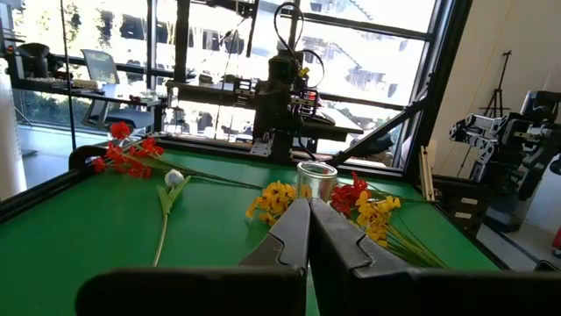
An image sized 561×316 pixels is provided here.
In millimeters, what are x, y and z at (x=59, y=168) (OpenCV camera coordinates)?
(-2151, 74, 2697)

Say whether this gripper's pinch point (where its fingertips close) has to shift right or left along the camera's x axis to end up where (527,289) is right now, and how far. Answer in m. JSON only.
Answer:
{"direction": "right", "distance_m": 0.020}

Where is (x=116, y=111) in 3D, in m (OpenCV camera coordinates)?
(-1.724, -0.499, 2.909)

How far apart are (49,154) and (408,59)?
162.74 inches

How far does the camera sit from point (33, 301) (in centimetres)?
28.5

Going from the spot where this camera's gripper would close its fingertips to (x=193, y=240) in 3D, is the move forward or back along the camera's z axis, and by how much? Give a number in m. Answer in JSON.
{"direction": "forward", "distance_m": 0.308}

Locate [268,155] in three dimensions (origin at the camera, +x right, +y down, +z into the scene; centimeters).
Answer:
(-4.0, -1.3, 78.7)

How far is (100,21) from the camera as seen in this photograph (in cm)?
322.6

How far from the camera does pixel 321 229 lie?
81 mm

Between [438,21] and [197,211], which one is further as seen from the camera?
[438,21]

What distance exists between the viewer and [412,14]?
3.242 m

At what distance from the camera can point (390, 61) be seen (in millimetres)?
3417

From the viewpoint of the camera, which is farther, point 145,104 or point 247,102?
point 145,104

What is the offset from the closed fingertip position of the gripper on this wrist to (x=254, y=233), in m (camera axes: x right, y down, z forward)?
(-0.056, 0.098, 0.349)

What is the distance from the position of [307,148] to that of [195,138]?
0.348 metres

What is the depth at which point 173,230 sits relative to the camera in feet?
1.423

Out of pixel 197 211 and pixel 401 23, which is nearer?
pixel 197 211

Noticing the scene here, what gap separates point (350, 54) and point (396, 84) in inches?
27.04

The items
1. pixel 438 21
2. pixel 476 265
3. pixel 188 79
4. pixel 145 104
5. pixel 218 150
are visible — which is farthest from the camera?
pixel 438 21

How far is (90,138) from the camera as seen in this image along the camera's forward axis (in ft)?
10.390

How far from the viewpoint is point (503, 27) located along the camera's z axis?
9.500 ft

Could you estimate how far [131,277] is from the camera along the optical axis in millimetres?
35

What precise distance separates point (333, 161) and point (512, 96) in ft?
10.828

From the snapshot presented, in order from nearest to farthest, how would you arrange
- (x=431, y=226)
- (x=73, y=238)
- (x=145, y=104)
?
(x=73, y=238), (x=431, y=226), (x=145, y=104)

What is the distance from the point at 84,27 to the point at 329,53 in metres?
2.856

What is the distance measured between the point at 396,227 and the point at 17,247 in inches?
23.22

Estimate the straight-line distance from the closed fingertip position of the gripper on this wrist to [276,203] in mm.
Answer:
379
